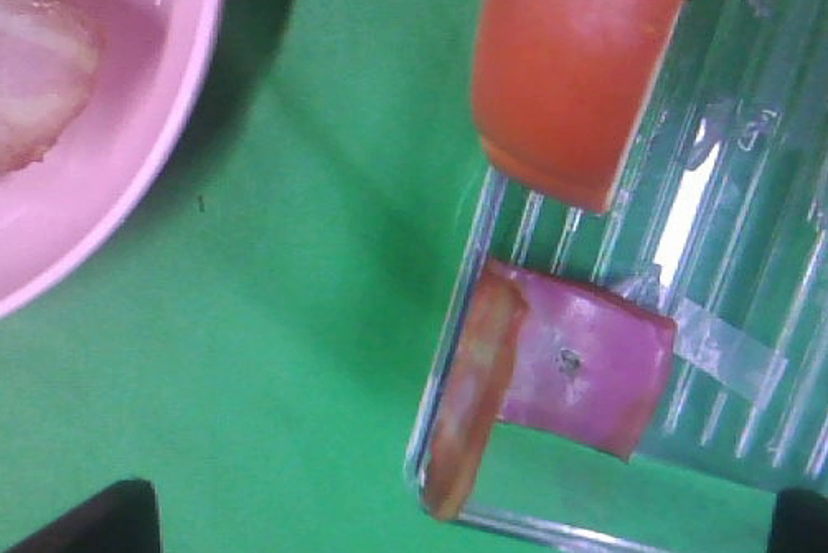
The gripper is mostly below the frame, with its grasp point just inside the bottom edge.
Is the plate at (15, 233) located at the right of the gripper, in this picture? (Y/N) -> N
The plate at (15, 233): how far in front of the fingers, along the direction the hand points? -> 9.5 cm
